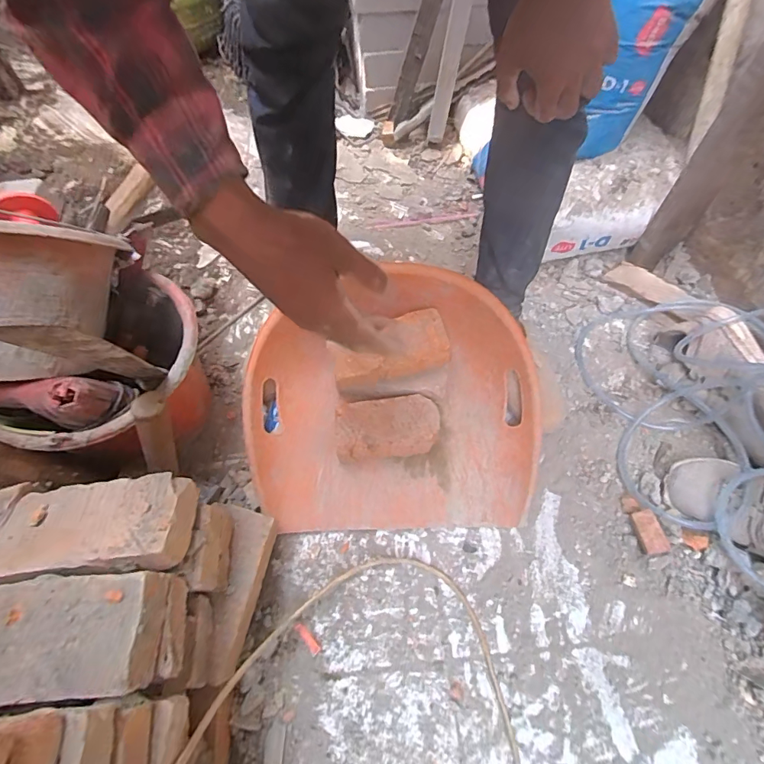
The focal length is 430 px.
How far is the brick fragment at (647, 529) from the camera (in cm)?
59.9
